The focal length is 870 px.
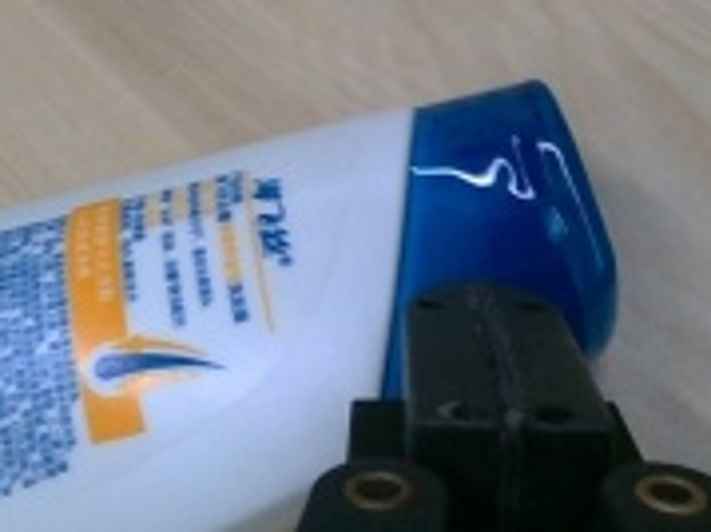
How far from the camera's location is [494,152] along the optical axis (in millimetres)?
100

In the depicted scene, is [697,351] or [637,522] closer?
[637,522]

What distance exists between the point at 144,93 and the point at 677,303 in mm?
112

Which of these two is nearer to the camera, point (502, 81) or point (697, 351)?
point (697, 351)

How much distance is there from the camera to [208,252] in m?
0.119

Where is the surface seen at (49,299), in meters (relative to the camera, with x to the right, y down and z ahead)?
(-0.041, 0.005, 0.119)

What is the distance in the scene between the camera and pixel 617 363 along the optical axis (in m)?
0.136

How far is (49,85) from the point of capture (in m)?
0.186

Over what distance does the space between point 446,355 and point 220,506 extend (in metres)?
0.049

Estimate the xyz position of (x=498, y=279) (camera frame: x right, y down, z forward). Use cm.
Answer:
(1.6, 0.2, 9.8)

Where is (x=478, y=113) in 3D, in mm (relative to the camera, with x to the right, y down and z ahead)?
(15, -19, 107)

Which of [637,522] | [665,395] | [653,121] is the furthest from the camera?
[653,121]

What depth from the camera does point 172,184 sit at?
5.03 inches

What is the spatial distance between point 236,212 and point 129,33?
8.5 cm

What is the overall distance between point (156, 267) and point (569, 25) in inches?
3.82

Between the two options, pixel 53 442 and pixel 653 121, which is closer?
pixel 53 442

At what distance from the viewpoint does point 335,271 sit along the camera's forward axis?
0.117 meters

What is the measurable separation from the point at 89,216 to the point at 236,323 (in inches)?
1.11

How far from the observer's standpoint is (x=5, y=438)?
0.378ft

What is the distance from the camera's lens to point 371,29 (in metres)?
0.177

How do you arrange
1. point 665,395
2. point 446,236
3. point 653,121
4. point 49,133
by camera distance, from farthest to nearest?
point 49,133 → point 653,121 → point 665,395 → point 446,236

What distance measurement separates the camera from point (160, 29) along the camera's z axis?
18.7 cm

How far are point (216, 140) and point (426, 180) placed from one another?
0.239 feet
